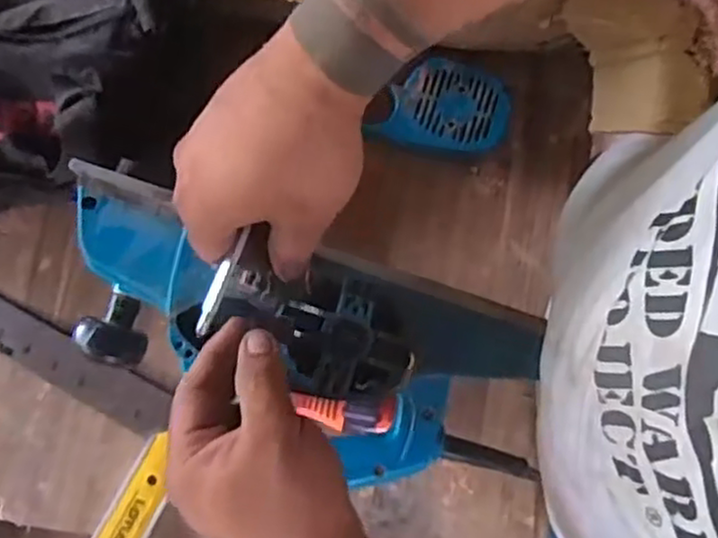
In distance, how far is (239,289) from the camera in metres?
0.440

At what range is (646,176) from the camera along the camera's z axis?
0.371 meters

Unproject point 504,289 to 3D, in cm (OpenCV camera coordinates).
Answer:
(12.4, 1.6, 60.6)

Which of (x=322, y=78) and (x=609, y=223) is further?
(x=609, y=223)

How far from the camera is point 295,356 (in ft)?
1.496

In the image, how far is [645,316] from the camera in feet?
1.053

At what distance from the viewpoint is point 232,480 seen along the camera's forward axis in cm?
36.0

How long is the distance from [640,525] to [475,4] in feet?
0.836

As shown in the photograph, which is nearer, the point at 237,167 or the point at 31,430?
the point at 237,167

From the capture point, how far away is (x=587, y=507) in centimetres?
38.7

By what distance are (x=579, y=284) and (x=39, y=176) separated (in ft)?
1.375

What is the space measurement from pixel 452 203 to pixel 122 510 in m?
0.365

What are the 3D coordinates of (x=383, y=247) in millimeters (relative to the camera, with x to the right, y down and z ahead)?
(21, -20, 605)

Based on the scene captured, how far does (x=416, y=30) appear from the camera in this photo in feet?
1.045

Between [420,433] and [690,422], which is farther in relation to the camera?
[420,433]

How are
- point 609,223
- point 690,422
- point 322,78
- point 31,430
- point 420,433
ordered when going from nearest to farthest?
point 690,422, point 322,78, point 609,223, point 420,433, point 31,430

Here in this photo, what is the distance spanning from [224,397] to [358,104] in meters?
0.179

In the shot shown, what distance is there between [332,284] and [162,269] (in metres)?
0.110

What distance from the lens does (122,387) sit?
23.46 inches

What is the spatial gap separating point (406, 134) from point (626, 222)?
0.255 m

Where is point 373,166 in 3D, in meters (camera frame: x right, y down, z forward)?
(0.013, -0.090, 0.610)

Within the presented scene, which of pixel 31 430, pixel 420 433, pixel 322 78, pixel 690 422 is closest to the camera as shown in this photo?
pixel 690 422

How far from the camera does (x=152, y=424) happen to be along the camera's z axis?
1.941 ft
